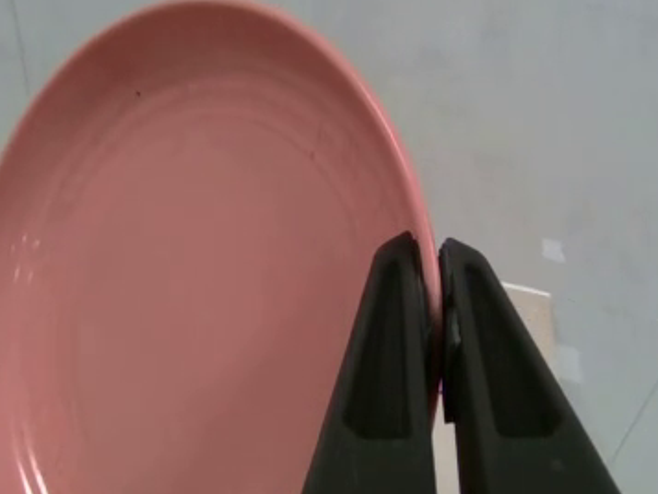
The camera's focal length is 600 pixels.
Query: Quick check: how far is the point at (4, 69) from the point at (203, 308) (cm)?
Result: Roughly 63.7 centimeters.
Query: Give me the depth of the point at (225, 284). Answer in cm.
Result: Roughly 16.8 centimeters.
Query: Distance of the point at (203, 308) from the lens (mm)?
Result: Roughly 172 millimeters.
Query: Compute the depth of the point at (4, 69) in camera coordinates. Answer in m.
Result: Roughly 0.687 meters.
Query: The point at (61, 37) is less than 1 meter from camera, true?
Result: Yes.
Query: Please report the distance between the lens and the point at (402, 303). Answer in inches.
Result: Roughly 4.0 inches.
